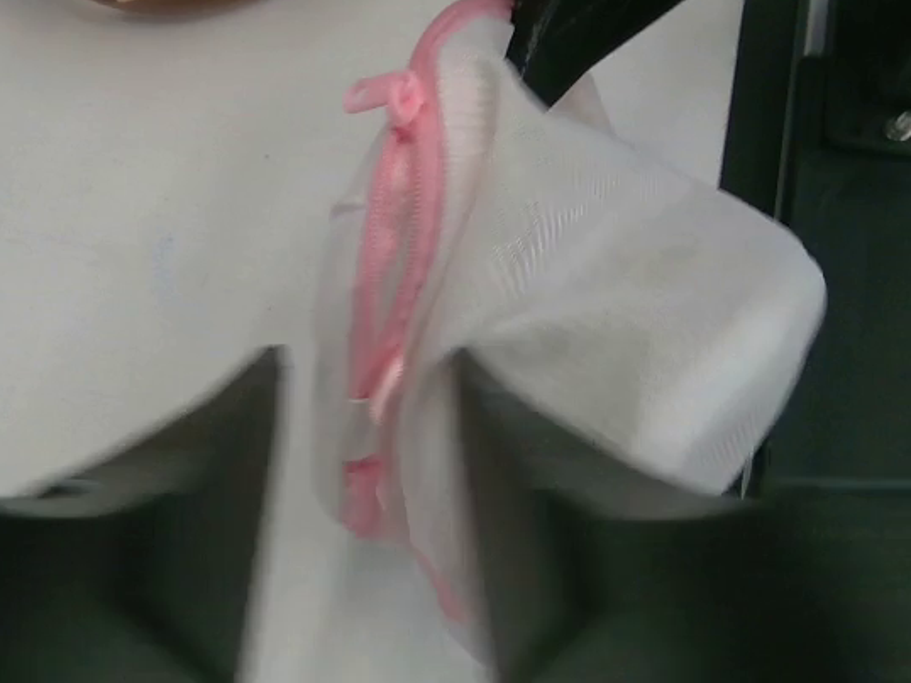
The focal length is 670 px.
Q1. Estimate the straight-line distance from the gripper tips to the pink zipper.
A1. The Euclidean distance from the gripper fingertips to the pink zipper is 1.5 inches.

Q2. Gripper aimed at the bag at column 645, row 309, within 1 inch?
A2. no

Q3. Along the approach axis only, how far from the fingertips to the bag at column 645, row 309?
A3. The along-axis distance from the fingertips to the bag at column 645, row 309 works out to 0.5 inches.

